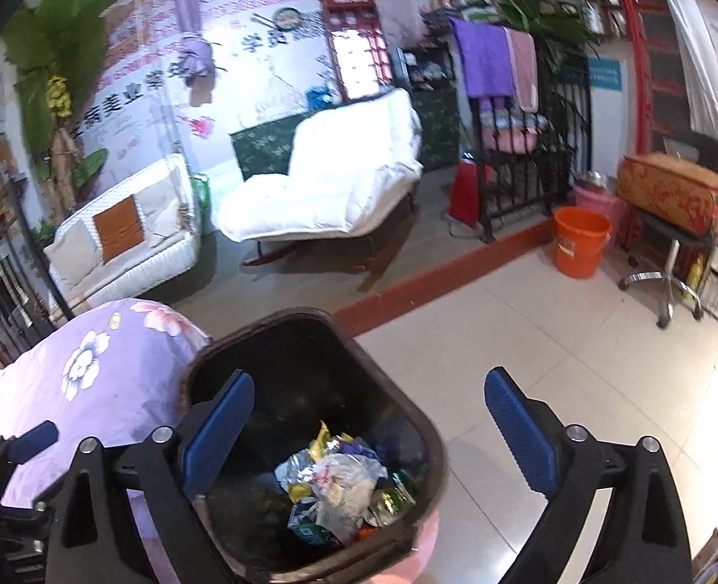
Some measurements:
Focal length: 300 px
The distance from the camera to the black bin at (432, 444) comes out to 0.201 m.
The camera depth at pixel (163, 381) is 0.290 m.
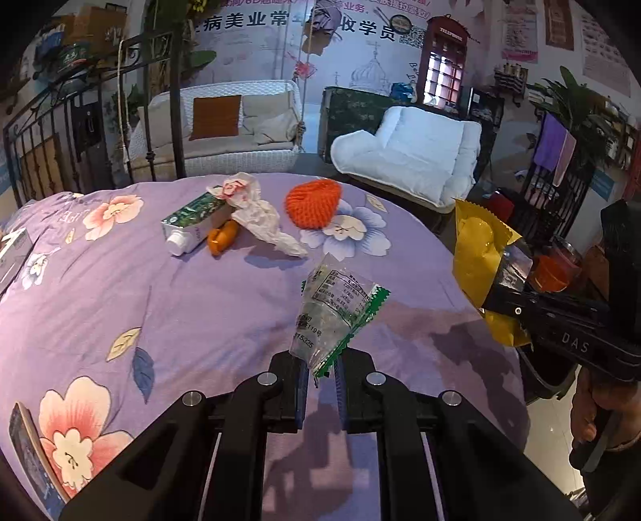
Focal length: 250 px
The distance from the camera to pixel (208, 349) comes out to 0.197 m.
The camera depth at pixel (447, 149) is 1.453 m.
